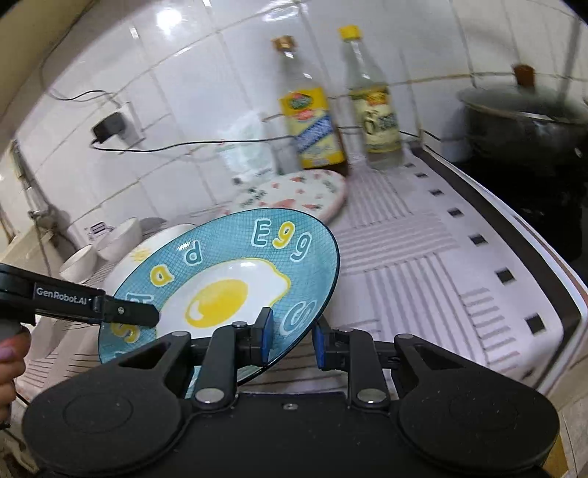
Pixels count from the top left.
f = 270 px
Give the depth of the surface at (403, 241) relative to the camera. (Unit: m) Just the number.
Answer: 0.272
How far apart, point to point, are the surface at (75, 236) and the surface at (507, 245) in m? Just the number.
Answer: 0.949
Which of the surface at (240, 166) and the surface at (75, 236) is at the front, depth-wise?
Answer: surface at (240, 166)
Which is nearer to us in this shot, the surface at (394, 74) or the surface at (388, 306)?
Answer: surface at (388, 306)
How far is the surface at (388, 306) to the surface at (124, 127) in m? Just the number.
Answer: 0.572
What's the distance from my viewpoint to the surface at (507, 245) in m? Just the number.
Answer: 0.207
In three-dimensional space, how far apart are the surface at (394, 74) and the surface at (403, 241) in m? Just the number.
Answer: 0.348
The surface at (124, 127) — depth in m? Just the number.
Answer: 0.447
